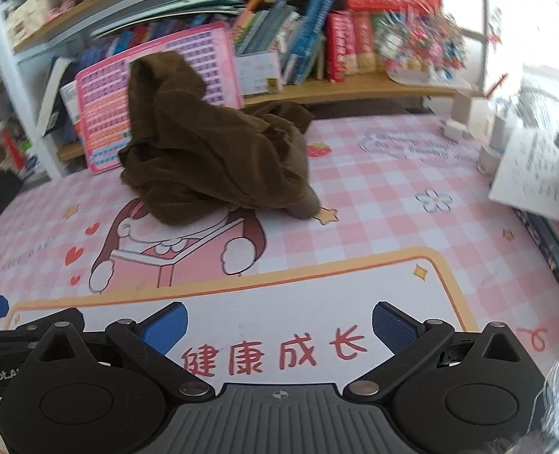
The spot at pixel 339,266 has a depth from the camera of 24.2 centimetres.
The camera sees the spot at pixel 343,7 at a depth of 43.3 centimetres.
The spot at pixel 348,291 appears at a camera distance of 22.2 centimetres.
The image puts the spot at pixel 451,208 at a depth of 27.3 centimetres.
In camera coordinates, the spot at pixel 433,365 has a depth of 6.7 centimetres.
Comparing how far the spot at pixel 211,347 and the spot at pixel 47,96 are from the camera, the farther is the spot at pixel 47,96.
